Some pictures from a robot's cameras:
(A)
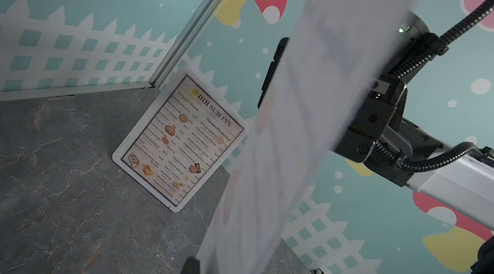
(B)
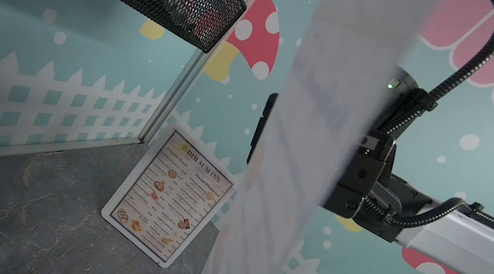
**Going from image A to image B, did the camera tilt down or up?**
Up.

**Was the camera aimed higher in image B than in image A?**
Yes.

